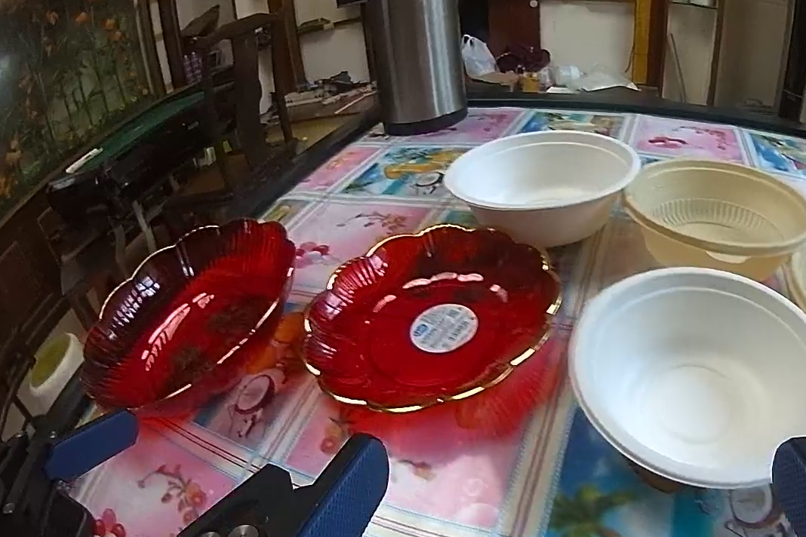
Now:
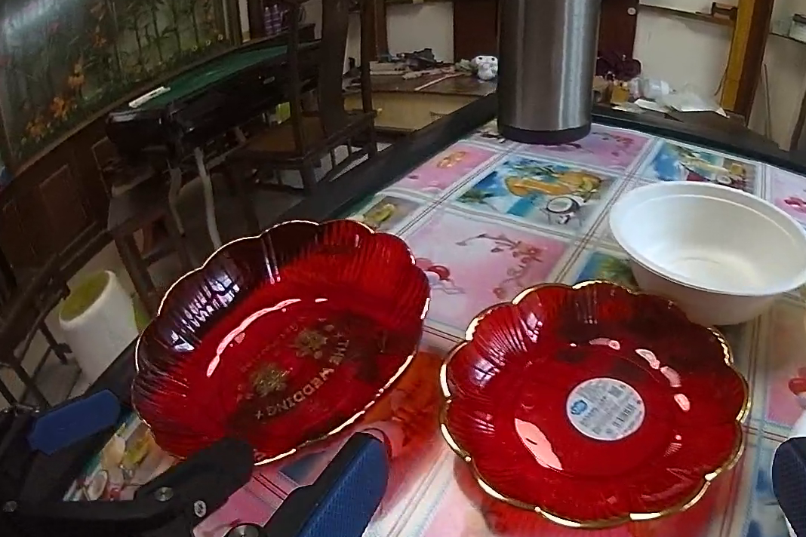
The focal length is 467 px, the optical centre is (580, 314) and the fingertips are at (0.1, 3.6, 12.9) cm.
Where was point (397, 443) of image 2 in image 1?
[278, 382]
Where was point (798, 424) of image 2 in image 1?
[592, 304]
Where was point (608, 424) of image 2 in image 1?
[444, 339]
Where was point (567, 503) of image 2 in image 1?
[404, 404]
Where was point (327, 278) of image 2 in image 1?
[231, 272]
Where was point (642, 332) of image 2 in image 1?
[476, 262]
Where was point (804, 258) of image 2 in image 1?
[627, 170]
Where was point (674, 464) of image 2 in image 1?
[495, 359]
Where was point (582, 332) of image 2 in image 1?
[425, 270]
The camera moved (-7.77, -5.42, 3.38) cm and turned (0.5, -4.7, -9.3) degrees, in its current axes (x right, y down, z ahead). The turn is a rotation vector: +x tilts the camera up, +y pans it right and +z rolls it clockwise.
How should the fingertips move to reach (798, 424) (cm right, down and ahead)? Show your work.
Match in image 1: (592, 304)
Lens distortion: too large to triangulate
Depth by eye: about 20.1 cm
Right of the camera: about 10.4 cm
Down from the camera: about 5.2 cm
From the fingertips = (right, down, depth) - fingertips = (10.4, 5.2, 20.1) - (0.1, 3.6, 12.9) = (10.3, 1.6, 7.2) cm
Would closing now pinch that exact spot? no
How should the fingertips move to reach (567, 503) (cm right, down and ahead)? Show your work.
Match in image 1: (404, 404)
Lens distortion: too large to triangulate
Depth by eye: about 19.8 cm
Right of the camera: about -0.6 cm
Down from the camera: about 8.5 cm
From the fingertips = (right, down, depth) - fingertips = (-0.6, 8.5, 19.8) - (0.1, 3.6, 12.9) = (-0.7, 4.9, 6.9) cm
Would closing now pinch that exact spot? no
